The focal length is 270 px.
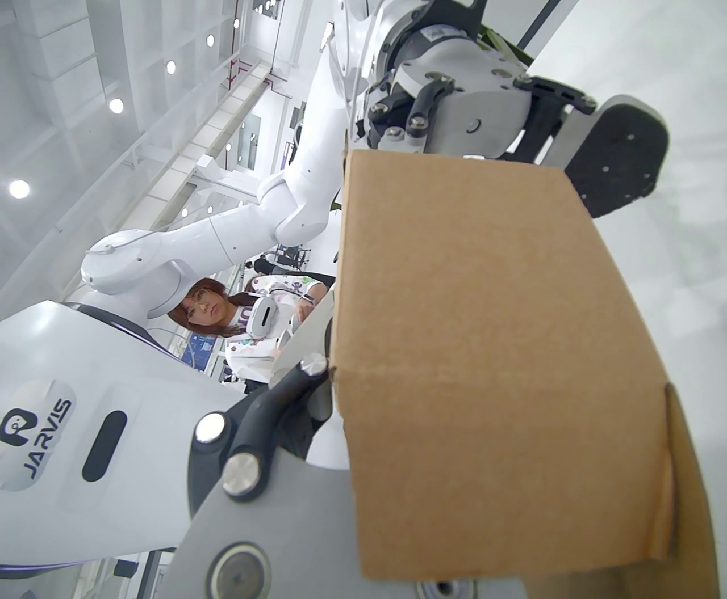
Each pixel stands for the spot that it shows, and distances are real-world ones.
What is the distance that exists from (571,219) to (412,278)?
0.061 m

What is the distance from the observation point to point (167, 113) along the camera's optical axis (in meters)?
4.678

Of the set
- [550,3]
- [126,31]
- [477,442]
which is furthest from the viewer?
[126,31]

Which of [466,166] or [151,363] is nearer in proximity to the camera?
[466,166]

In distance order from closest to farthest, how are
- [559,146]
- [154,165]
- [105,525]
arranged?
[559,146] → [105,525] → [154,165]

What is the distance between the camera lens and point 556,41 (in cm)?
33.0

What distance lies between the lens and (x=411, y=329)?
2.37 inches

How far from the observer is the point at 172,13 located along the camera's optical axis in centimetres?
384.6

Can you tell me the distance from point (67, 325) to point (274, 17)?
7.056 m

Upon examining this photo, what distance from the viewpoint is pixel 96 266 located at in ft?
1.222

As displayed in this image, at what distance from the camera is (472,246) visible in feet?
0.255

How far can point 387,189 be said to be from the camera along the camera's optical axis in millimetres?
91

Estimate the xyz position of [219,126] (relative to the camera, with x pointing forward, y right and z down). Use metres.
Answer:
(5.518, -2.892, -3.307)

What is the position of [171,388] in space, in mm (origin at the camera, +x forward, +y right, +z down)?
(336, -239, 134)

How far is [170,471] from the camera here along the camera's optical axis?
29.9 cm

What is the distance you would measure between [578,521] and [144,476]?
1.310ft

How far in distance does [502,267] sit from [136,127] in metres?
6.182

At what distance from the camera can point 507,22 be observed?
90.2 cm

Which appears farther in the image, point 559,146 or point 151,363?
point 151,363

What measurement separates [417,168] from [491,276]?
0.164ft

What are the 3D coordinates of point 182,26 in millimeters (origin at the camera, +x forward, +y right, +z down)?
(4111, -2919, -4299)

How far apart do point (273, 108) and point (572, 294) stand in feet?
23.247

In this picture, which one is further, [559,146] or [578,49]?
[578,49]
